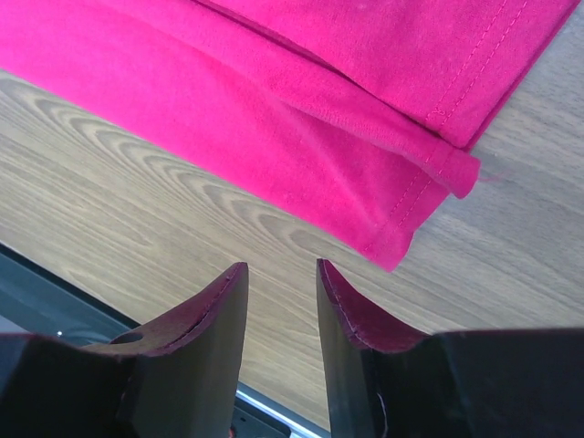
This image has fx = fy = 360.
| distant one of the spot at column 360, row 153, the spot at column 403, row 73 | the spot at column 360, row 153 |
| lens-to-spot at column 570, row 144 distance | 15.6 centimetres |
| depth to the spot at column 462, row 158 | 16.3 centimetres |
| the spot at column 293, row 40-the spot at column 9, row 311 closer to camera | the spot at column 293, row 40 |
